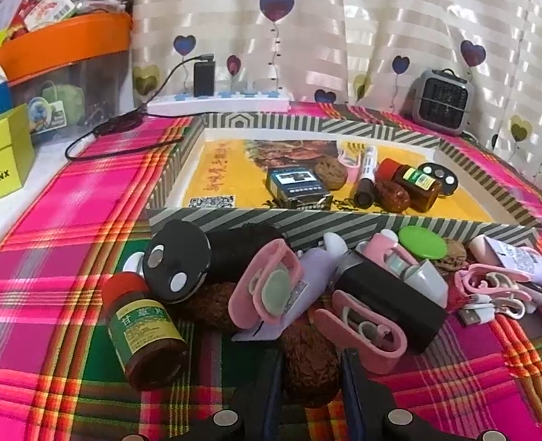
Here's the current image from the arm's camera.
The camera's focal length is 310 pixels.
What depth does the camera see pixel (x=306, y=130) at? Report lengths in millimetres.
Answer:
It's roughly 385 mm from the lens.
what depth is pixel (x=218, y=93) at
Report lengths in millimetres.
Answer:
556 mm from the camera.
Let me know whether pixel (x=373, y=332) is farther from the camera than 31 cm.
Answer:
nope
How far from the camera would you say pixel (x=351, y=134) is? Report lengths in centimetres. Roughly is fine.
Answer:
39 cm.
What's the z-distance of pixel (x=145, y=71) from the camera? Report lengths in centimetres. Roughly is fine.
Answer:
About 54 cm from the camera.
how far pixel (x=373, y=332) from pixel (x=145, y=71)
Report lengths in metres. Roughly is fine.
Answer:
The distance is about 0.62 m.
